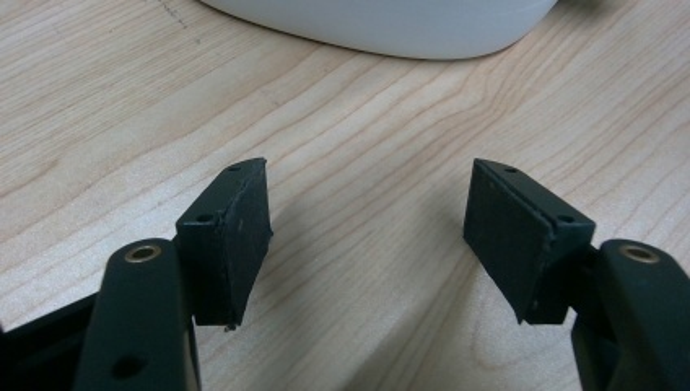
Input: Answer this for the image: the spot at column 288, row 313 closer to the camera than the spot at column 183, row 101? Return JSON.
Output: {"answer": true}
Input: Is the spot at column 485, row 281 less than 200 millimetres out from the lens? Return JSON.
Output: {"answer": true}
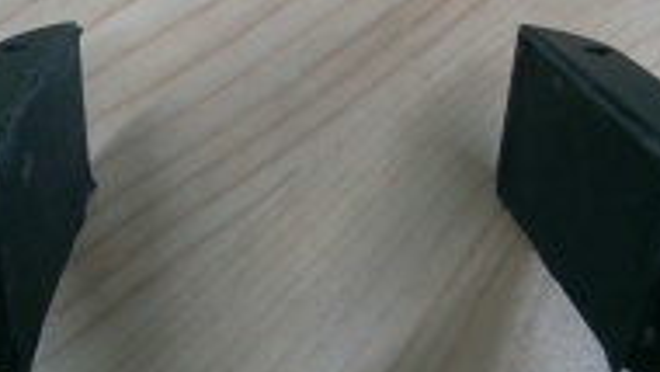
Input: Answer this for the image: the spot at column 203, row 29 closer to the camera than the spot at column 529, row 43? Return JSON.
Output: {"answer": false}
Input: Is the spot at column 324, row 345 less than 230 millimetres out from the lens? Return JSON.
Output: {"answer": true}
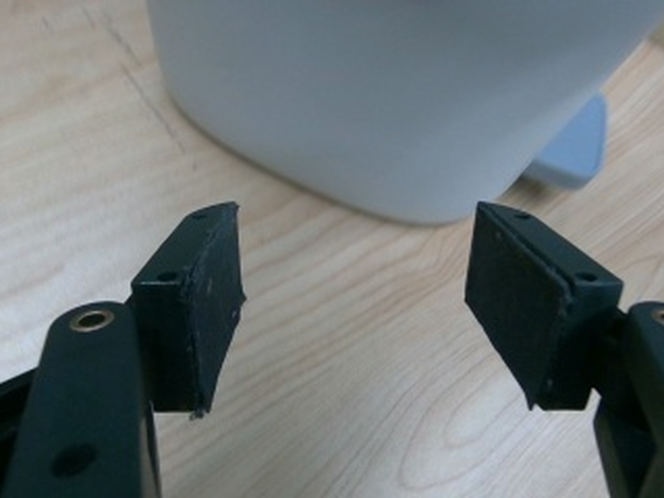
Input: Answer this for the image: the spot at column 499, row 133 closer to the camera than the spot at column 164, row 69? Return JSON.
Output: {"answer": true}
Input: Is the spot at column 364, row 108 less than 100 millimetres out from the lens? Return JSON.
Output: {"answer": false}
